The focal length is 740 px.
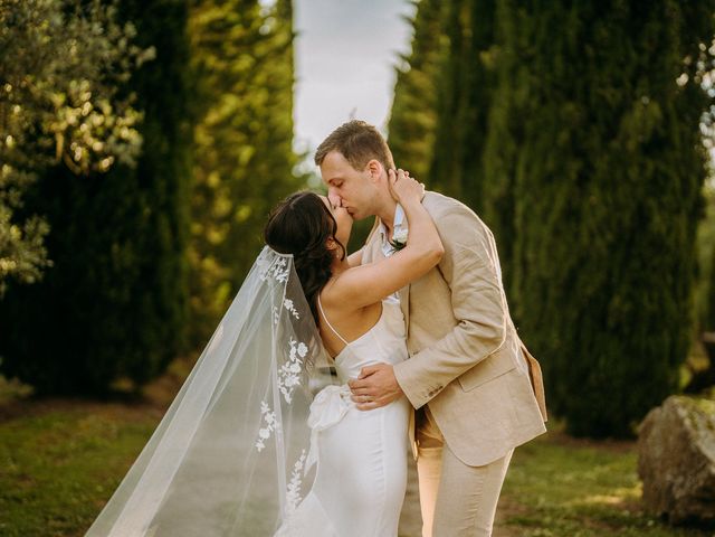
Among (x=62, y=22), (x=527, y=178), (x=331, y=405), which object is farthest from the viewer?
(x=527, y=178)

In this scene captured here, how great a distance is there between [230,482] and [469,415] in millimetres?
1028

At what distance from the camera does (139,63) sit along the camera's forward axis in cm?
549

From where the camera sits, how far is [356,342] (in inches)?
127

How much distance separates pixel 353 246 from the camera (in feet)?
61.5

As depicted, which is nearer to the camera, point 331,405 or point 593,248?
point 331,405

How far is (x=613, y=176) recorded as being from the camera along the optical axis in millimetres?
7605

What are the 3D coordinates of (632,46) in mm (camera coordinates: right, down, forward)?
(2827, -2276, 7570)

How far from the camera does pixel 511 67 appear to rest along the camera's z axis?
8656mm

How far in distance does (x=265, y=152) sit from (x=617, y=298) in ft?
29.7

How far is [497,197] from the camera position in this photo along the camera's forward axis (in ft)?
30.0

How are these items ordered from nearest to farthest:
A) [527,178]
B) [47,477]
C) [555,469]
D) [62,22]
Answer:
[62,22]
[47,477]
[555,469]
[527,178]

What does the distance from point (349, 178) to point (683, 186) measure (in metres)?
5.44

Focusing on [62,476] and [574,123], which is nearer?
[62,476]

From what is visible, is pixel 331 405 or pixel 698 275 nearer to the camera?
pixel 331 405

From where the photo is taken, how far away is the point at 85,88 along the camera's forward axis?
5.19 meters

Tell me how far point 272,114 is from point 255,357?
12.9 metres

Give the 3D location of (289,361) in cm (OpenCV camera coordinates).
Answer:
(-29, 40, 313)

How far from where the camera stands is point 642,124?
7402mm

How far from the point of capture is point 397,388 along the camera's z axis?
311cm

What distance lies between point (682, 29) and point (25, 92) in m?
6.21

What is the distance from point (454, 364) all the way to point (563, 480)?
13.4 feet

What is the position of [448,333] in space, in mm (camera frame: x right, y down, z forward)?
(381, 274, 3088)
